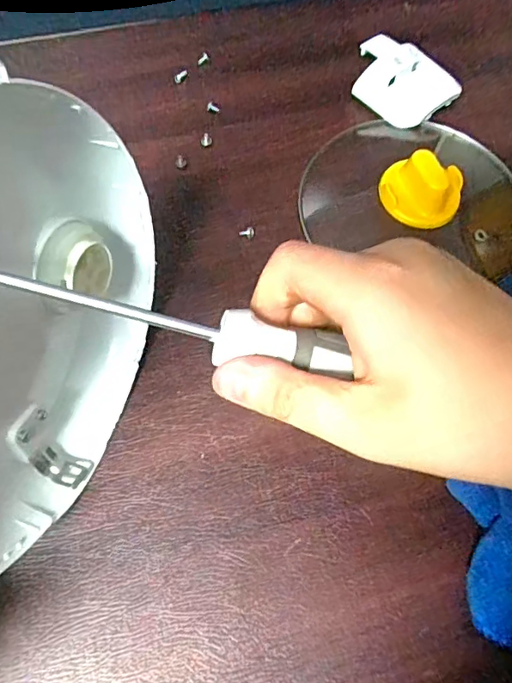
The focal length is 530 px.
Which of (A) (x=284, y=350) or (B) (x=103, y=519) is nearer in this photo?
(A) (x=284, y=350)

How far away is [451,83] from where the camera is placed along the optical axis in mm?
423

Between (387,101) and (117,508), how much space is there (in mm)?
355

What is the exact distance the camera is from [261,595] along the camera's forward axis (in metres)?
0.285

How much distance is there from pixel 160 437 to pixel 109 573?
7.7 centimetres

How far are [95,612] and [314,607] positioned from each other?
11.6cm

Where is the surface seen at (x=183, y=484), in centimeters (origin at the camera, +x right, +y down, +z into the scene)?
(-4.2, 8.2, 30.6)

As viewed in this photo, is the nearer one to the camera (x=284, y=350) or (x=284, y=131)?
(x=284, y=350)

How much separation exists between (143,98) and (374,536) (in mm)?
371

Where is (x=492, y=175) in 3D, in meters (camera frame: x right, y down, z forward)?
(0.185, -0.130, 0.417)

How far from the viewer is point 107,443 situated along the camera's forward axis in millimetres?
312

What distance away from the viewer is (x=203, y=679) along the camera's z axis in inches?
10.62

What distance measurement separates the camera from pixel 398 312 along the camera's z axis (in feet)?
0.527

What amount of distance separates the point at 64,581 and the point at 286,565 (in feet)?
0.394

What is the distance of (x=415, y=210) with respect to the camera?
35.6cm

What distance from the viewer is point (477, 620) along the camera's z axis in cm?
27.5

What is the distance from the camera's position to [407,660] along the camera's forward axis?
279 millimetres

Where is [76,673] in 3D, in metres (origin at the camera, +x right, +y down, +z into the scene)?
(-0.091, 0.168, 0.269)

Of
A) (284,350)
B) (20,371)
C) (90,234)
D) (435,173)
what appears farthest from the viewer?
(435,173)

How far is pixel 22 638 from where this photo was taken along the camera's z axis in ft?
0.903

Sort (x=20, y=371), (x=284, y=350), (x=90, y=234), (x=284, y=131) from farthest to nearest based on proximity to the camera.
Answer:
(x=284, y=131) → (x=20, y=371) → (x=90, y=234) → (x=284, y=350)

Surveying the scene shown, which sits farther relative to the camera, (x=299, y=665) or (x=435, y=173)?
(x=435, y=173)

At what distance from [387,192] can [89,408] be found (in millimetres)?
239
